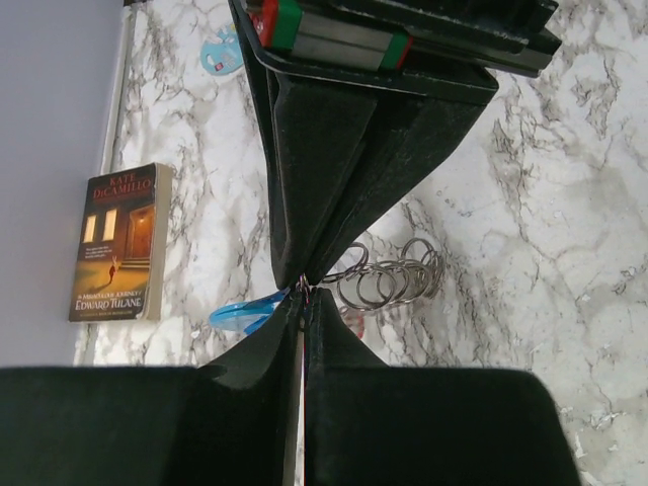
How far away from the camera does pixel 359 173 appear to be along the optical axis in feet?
0.35

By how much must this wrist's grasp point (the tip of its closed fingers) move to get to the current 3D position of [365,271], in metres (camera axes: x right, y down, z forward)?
(0.047, 0.006, 0.271)

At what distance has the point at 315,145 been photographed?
0.09m

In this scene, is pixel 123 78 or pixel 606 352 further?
pixel 123 78

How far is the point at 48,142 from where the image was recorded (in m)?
0.50

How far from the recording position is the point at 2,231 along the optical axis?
441 millimetres

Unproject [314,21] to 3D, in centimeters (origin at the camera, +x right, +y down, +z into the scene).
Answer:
(-0.2, -4.0, 7.0)

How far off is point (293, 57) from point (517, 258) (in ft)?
1.21

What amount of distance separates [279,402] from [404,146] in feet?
0.23

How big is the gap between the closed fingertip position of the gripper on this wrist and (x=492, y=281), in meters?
0.29

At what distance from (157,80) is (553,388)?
0.62 m

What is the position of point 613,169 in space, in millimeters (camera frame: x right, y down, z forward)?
(277, -76, 380)

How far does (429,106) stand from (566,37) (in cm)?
44.7

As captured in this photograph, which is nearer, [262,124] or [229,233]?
[262,124]

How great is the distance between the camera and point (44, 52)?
1.658 ft

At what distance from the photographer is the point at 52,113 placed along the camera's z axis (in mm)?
510

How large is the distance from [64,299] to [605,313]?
60.9 centimetres

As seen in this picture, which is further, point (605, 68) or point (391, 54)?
point (605, 68)

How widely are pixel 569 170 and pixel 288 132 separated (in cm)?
39.6

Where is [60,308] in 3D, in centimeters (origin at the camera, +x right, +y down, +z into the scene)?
(-34.0, 7.6, 50.0)

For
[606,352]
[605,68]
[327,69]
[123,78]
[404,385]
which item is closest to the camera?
[404,385]

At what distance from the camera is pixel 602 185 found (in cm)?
37.9

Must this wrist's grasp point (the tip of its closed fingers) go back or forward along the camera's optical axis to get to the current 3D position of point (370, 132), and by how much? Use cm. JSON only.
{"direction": "back", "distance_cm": 4.8}

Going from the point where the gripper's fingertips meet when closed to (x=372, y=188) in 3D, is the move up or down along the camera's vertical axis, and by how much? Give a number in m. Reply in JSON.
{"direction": "up", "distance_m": 0.035}

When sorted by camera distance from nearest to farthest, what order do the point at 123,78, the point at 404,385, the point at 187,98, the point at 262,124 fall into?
1. the point at 404,385
2. the point at 262,124
3. the point at 187,98
4. the point at 123,78

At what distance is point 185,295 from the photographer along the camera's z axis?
477 mm

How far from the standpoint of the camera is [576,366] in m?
0.35
